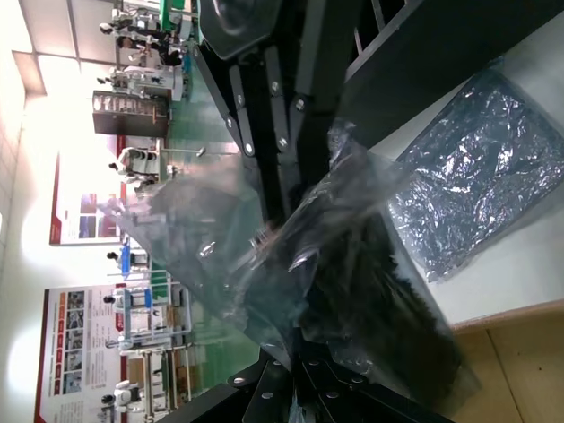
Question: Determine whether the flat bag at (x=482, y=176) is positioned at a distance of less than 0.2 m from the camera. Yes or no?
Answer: No

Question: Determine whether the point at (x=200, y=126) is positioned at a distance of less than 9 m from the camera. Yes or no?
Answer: Yes

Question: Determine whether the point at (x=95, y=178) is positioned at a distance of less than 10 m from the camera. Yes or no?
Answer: Yes

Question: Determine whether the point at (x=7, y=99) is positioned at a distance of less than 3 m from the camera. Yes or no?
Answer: No

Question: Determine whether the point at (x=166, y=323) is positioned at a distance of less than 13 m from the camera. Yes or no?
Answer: Yes

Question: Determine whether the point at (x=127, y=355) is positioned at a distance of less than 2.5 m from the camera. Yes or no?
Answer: No

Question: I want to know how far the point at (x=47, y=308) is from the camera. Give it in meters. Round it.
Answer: Approx. 5.8 m

